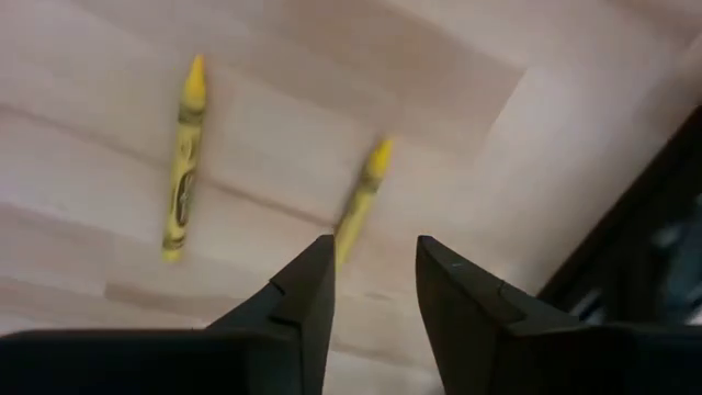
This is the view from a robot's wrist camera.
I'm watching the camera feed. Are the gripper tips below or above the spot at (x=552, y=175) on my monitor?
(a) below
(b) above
a
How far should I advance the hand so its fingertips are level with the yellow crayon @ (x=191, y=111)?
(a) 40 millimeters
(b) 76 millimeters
a
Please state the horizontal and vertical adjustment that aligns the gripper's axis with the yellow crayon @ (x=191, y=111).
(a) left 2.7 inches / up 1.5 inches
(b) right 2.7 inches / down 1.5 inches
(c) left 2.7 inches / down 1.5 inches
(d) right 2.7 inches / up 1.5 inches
a
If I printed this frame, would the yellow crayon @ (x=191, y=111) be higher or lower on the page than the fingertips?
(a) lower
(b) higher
b
